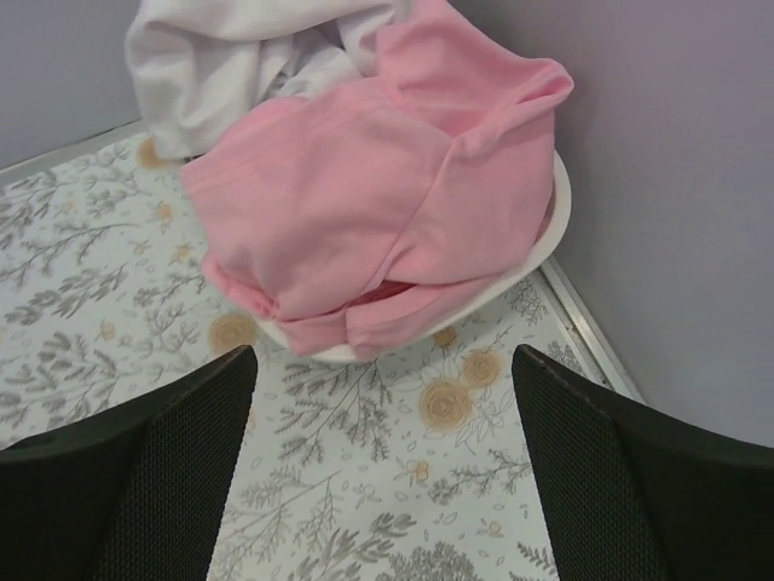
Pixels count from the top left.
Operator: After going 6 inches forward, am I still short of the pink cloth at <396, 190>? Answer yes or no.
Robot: no
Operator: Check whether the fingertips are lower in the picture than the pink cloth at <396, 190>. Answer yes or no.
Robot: yes
